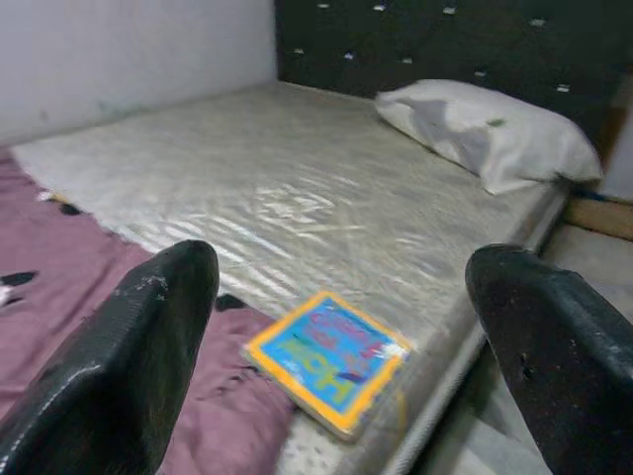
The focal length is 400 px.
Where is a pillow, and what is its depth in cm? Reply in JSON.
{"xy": [512, 142], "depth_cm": 96.3}
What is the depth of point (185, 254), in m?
0.09
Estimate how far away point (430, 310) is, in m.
0.62
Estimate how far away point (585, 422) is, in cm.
6.2
